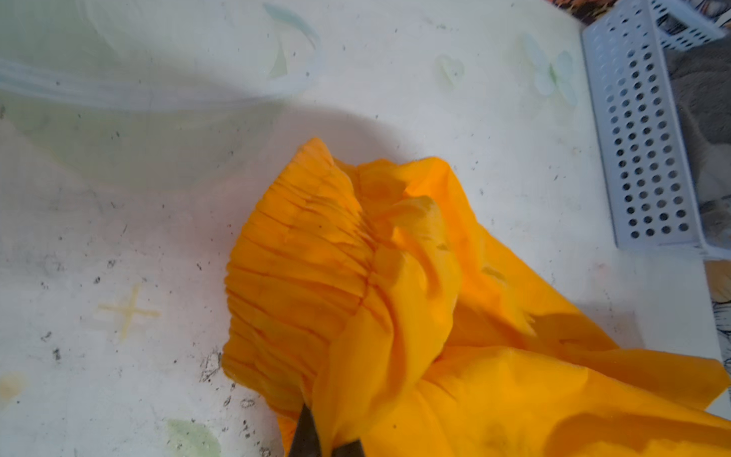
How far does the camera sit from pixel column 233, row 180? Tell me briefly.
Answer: Roughly 0.24 m.
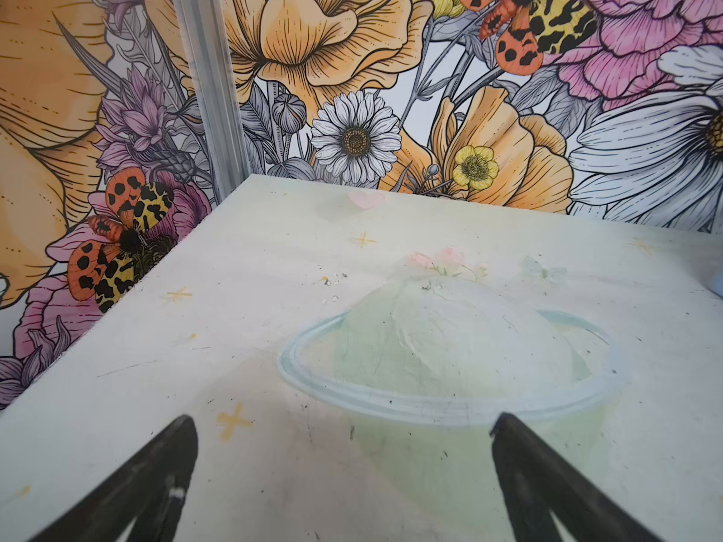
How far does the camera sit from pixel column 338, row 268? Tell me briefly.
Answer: Roughly 0.32 m.
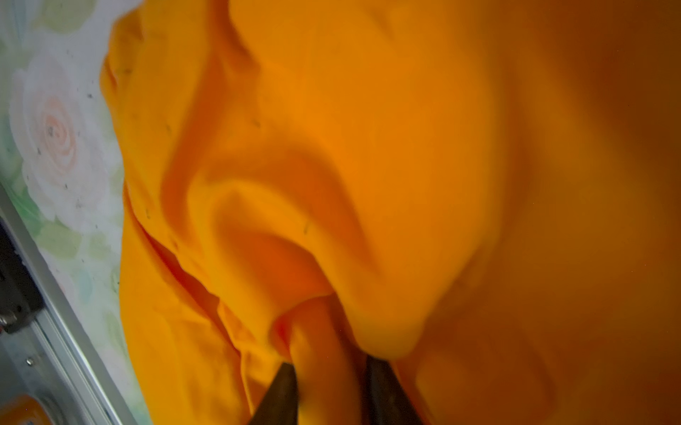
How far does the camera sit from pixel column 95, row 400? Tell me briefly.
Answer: Roughly 0.23 m.
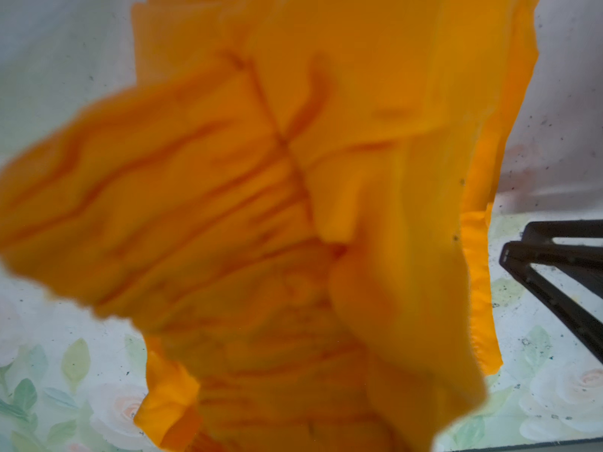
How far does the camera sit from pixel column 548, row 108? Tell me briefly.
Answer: Roughly 0.17 m.
